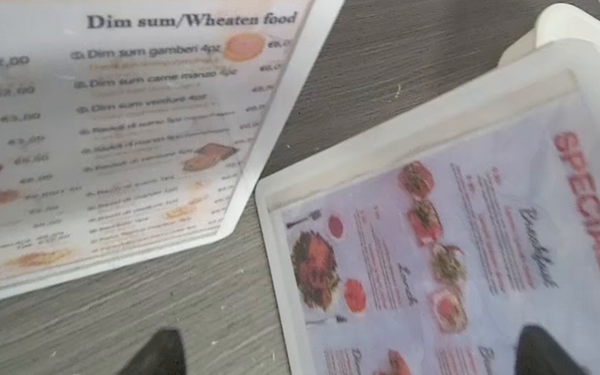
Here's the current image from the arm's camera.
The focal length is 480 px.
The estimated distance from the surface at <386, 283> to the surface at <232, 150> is 3.9 inches.
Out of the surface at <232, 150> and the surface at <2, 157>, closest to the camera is the surface at <2, 157>.
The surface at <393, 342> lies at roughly 10.0 inches from the camera.
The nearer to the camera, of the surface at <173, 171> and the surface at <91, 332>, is the surface at <173, 171>.
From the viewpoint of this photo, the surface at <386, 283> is 9.9 inches away.
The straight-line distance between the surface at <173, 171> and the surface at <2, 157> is 2.5 inches.
